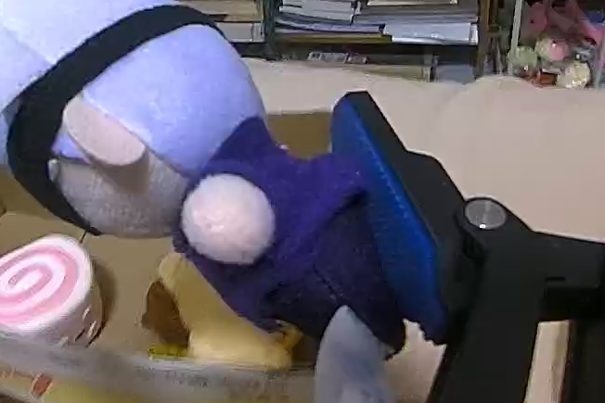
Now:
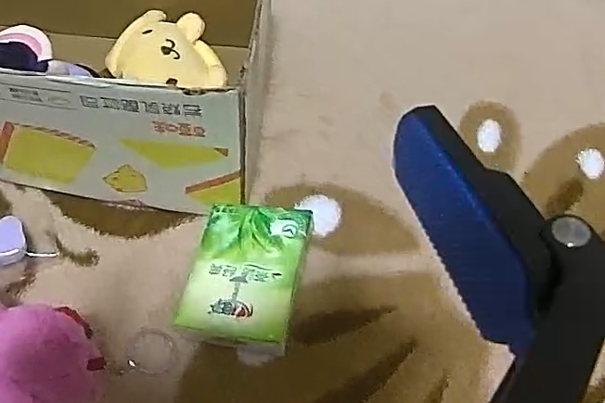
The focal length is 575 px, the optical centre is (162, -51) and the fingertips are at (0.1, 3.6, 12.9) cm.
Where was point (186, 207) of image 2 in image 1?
out of view
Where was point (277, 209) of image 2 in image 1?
out of view
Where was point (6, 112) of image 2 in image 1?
[44, 367]
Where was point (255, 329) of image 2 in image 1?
out of view
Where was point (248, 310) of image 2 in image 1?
out of view
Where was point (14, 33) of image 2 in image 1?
[46, 248]
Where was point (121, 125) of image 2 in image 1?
[185, 390]
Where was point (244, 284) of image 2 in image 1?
out of view
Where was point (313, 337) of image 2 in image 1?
out of view
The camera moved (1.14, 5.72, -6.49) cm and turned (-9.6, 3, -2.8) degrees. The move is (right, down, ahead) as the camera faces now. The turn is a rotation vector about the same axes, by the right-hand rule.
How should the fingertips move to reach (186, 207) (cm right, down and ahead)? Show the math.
Same point in image 1: out of view, so can't triangulate
Estimated depth ≈ 29.8 cm
Right of the camera ≈ 1.3 cm
Down from the camera ≈ 14.4 cm
Offset = (right, down, depth) − fingertips = (1.3, 14.4, 29.8) − (0.1, 3.6, 12.9) = (1.2, 10.8, 16.9) cm
Between the fingers? no
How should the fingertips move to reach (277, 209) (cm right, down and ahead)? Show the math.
Same point in image 1: out of view, so can't triangulate
Estimated depth ≈ 26.6 cm
Right of the camera ≈ 5.9 cm
Down from the camera ≈ 13.3 cm
Offset = (right, down, depth) − fingertips = (5.9, 13.3, 26.6) − (0.1, 3.6, 12.9) = (5.8, 9.7, 13.7) cm
Between the fingers? no
